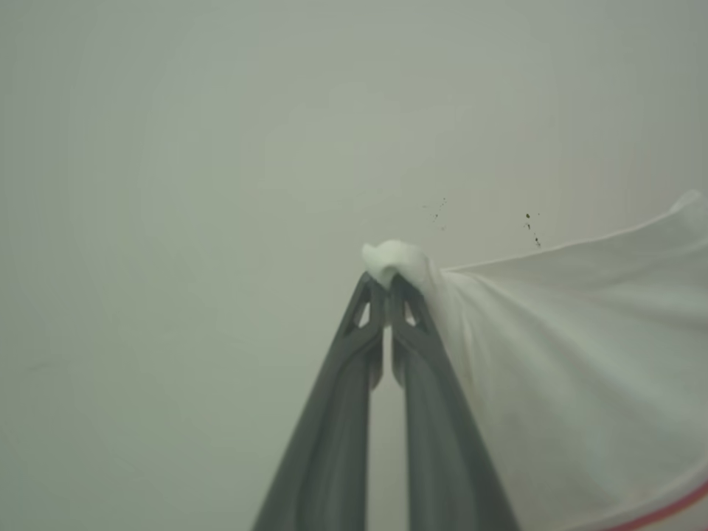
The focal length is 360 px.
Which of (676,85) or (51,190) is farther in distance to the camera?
(51,190)

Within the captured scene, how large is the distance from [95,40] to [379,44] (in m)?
0.327

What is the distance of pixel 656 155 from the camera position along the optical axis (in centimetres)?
32.4

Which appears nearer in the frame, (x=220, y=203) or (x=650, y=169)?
(x=650, y=169)

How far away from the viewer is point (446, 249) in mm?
375

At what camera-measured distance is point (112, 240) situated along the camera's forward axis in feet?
1.388

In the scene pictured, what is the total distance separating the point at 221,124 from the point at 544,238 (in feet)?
1.245

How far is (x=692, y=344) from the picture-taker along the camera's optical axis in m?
0.276

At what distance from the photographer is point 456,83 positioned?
16.90 inches

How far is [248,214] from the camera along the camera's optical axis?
0.444 m

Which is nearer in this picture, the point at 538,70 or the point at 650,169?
the point at 650,169

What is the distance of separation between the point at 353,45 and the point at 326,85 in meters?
0.064

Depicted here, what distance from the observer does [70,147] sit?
0.420 metres

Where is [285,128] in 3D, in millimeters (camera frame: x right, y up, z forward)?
(-80, 163, 439)

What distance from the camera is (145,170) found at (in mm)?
427

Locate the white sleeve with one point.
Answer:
(593, 331)

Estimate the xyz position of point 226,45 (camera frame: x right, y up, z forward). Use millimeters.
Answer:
(-152, 262, 439)

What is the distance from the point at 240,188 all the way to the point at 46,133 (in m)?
0.213
